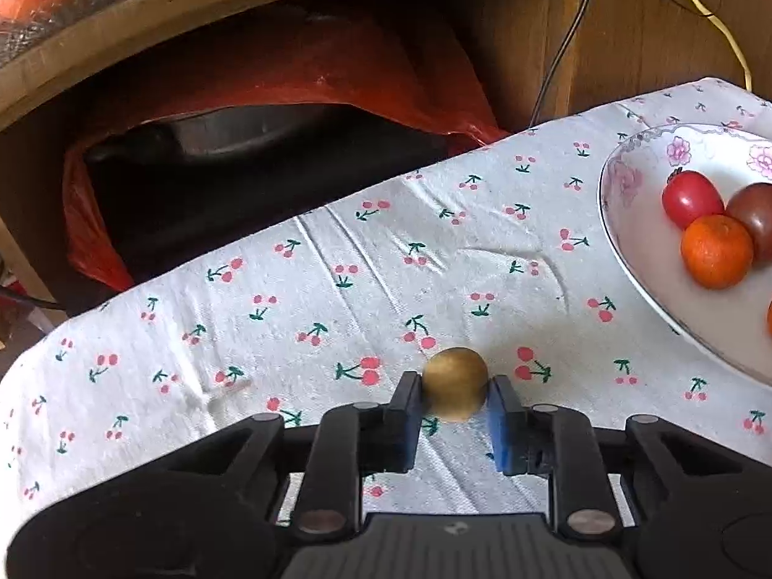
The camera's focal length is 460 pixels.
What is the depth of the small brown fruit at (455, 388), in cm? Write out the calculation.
Real size ≈ 2.4 cm
Edge pixels: (455, 347), (455, 421)
Apparent size = 421 - 347 = 74 px
Distance from the camera = focal length · real size / apparent size = 460 · 2.4 / 74 = 14.9 cm
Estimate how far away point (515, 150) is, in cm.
24.3
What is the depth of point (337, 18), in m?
0.288
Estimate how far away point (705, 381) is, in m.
0.161
